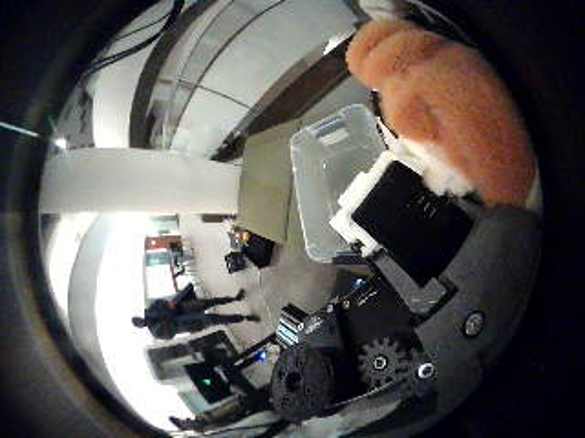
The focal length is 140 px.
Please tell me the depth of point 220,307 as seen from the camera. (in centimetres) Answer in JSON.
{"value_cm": 276.0}
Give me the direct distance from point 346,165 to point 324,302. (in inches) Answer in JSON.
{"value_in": 45.2}
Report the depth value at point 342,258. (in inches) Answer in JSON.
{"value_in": 14.7}
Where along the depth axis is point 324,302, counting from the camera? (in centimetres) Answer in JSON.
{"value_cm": 110.3}
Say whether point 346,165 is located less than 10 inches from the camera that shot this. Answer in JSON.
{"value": false}
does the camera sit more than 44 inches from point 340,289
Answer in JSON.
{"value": false}
